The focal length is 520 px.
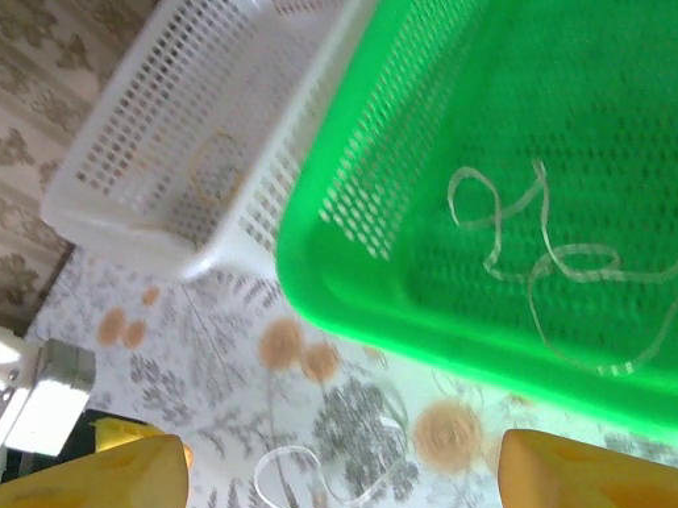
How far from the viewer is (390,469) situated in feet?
1.012

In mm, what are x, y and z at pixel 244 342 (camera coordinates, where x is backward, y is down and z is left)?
(-410, 71, 76)

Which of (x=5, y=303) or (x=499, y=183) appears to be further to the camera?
(x=5, y=303)

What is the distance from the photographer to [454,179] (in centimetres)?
37.0

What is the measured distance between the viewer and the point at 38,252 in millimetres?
650

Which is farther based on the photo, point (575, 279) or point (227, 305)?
point (227, 305)

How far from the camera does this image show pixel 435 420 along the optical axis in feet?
1.009

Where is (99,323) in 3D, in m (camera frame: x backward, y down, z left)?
(-0.521, 0.071, 0.245)

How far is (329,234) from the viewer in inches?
12.43

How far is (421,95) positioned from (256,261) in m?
0.168

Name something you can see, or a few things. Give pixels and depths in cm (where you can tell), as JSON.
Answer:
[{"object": "green basket", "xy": [346, 263], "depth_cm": 32.4}, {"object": "table cable", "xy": [321, 474]}]

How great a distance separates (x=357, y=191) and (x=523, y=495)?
0.856 feet

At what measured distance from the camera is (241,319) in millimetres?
423

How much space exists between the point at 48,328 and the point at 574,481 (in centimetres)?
61.1

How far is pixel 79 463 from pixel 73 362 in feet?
0.580

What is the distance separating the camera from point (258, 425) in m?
0.369

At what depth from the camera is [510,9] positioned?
1.346ft

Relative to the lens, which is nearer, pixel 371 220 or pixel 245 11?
pixel 371 220
